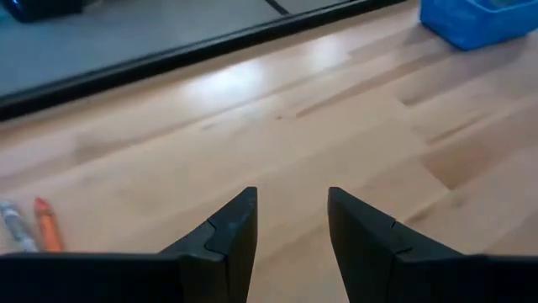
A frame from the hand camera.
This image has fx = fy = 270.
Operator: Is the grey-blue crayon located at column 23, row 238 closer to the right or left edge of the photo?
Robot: left
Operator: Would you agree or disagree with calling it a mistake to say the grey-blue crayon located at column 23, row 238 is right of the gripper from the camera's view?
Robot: agree
